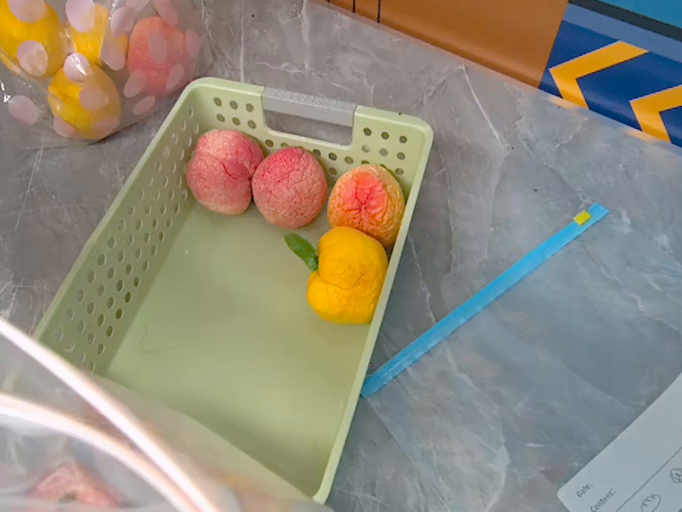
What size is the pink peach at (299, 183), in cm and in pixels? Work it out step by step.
Actual span ≈ 6.0 cm
Edges: (257, 205), (323, 172)
Span in the image = √((323 - 257)² + (205 - 172)²) = 74 px
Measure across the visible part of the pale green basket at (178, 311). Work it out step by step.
Actual span ≈ 26.1 cm
Edges: (182, 412), (355, 105)
Span in the image = √((355 - 182)² + (412 - 105)²) = 352 px
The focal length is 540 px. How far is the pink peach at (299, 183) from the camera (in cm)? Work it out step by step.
Depth = focal length · actual span / span in the image = 540 · 6.0 / 74 = 43.8 cm
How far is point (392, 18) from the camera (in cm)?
63.0
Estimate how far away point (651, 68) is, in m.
0.499
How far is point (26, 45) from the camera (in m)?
0.437
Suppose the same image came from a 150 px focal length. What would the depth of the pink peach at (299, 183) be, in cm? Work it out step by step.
Depth = focal length · actual span / span in the image = 150 · 6.0 / 74 = 12.2 cm
